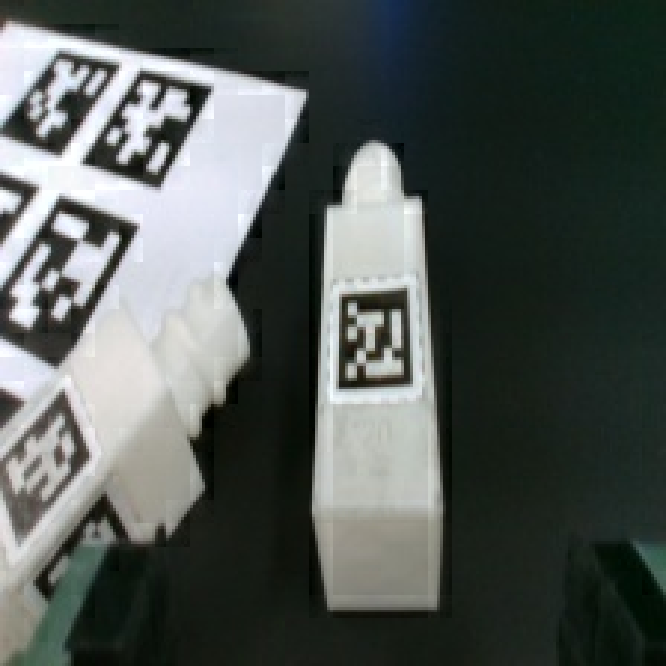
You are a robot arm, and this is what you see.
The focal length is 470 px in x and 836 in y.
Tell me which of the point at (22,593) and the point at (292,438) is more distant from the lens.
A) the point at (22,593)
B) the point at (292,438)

B

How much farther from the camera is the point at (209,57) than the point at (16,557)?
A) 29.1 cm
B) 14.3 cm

B

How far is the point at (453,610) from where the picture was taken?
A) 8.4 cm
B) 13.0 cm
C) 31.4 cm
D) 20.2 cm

B

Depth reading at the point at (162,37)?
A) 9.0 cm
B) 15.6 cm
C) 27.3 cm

C

